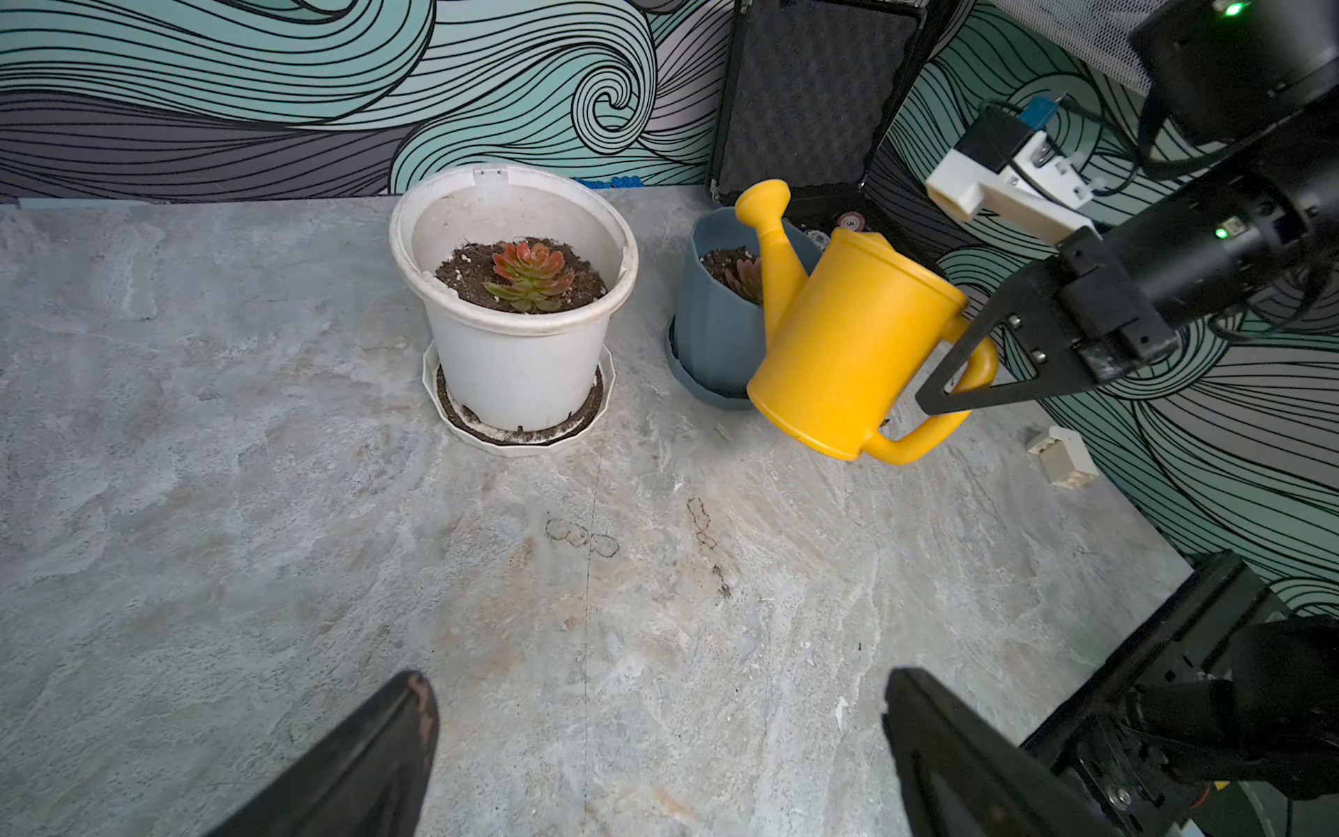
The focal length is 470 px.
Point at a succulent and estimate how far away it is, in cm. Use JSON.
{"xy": [527, 263], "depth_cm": 35.3}
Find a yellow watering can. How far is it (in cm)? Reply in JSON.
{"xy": [858, 321], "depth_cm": 28.9}
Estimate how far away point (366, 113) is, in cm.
49.2
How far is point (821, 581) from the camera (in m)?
0.408
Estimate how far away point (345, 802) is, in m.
0.068
